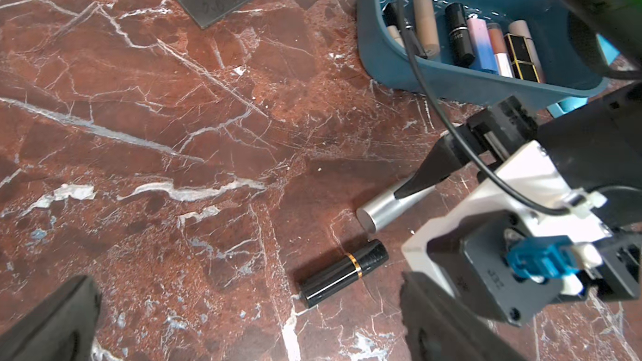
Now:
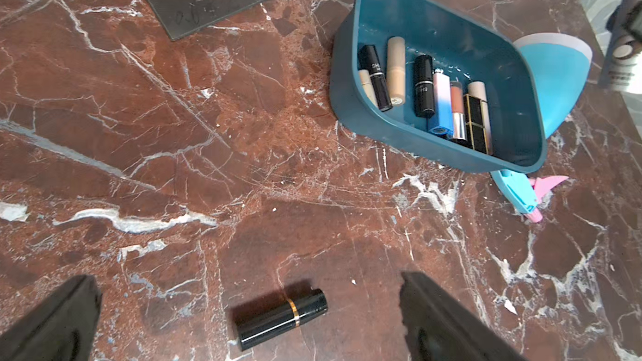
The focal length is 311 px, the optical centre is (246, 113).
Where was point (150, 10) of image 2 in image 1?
[178, 6]
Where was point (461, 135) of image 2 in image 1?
[508, 74]
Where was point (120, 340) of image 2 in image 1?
[188, 299]
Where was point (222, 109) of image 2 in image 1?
[256, 83]
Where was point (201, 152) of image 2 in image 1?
[242, 123]
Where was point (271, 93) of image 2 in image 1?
[301, 62]
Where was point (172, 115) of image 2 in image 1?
[210, 94]
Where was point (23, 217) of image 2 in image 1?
[91, 195]
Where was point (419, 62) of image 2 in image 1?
[450, 12]
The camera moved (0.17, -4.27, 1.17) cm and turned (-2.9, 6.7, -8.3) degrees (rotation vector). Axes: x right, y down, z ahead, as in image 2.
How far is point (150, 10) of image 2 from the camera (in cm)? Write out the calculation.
Match in image 1: (178, 6)
Lens distortion: small, but non-square pixels can throw off triangulation
Estimated depth ≈ 32.1 cm
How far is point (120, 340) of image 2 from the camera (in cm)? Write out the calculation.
Match in image 1: (188, 299)
Lens distortion: small, but non-square pixels can throw off triangulation
Estimated depth ≈ 22.6 cm
